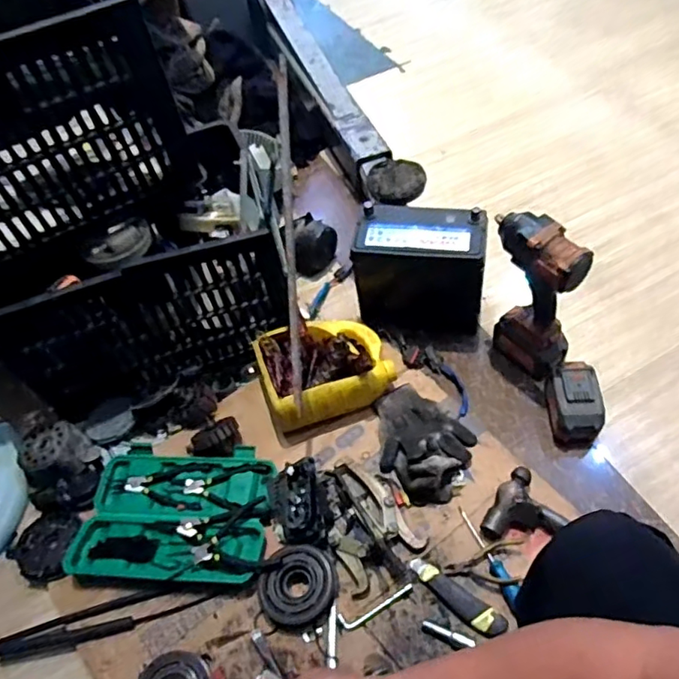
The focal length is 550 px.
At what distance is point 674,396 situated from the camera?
923 millimetres

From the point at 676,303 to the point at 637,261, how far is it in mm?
130

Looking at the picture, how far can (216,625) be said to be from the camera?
792mm

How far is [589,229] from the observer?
47.93 inches

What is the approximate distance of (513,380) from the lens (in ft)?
3.375

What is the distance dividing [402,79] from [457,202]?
2.015 feet

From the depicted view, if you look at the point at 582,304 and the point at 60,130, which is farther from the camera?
the point at 582,304

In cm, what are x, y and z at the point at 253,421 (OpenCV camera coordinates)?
(-15.3, 15.1, 101.8)

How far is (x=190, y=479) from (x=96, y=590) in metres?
0.209

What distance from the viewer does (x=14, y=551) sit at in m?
0.925

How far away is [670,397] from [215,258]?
2.687ft

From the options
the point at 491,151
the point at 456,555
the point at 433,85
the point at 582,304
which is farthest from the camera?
the point at 433,85

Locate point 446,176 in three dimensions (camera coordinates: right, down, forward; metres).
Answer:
(0.275, -0.407, 1.441)

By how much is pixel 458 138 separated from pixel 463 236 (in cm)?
65.3

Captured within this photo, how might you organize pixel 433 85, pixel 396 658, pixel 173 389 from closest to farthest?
pixel 396 658, pixel 173 389, pixel 433 85

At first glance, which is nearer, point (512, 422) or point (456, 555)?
point (456, 555)

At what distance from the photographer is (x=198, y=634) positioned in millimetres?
787

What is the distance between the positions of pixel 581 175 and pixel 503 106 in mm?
326

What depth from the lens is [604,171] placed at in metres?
1.325

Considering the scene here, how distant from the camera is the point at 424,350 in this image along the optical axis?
3.473 feet

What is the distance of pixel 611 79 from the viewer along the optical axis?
60.37 inches

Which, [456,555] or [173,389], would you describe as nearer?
[456,555]

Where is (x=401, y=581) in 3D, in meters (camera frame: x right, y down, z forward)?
(0.093, 0.364, 0.790)
